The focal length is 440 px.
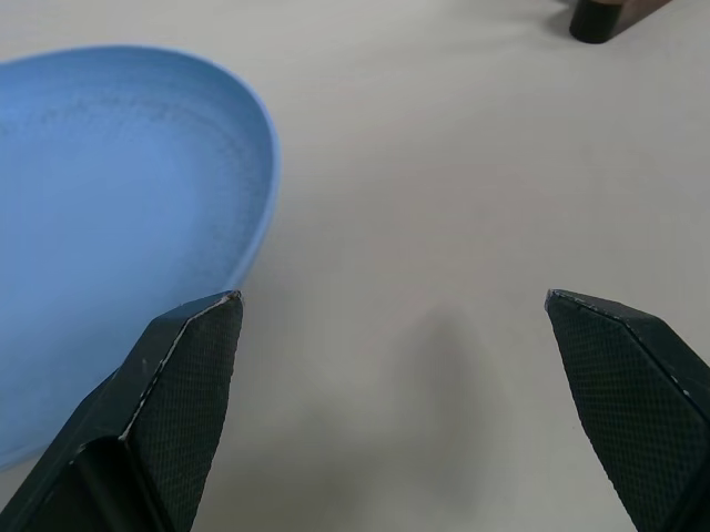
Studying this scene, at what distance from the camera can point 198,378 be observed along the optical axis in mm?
74

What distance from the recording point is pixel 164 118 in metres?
0.199

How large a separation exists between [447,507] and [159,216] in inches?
5.47

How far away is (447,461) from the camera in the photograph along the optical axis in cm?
11.6

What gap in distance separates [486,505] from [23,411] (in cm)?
12.8

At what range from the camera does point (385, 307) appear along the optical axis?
149mm

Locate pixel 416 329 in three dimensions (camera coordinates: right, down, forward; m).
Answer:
(0.020, 0.020, 0.143)

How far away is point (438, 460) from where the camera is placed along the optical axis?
11.6 cm

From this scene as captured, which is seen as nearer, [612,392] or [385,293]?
[612,392]

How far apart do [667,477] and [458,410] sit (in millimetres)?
64

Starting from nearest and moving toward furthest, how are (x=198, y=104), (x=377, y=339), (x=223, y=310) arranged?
(x=223, y=310), (x=377, y=339), (x=198, y=104)

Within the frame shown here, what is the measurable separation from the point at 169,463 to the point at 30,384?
9.4cm

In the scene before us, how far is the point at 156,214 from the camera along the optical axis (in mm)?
167

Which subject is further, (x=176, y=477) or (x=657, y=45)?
(x=657, y=45)

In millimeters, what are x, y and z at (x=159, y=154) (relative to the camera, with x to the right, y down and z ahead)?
(-84, -49, 187)

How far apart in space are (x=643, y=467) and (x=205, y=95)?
199 mm

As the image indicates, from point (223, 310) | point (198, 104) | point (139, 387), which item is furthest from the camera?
point (198, 104)

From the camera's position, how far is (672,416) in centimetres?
6.2

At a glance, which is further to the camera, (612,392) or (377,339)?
(377,339)

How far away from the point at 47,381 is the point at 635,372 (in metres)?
0.149

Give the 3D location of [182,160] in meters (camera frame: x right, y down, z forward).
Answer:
(-0.073, -0.045, 0.183)

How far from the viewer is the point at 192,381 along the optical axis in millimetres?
72

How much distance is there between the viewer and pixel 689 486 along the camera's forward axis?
61 mm
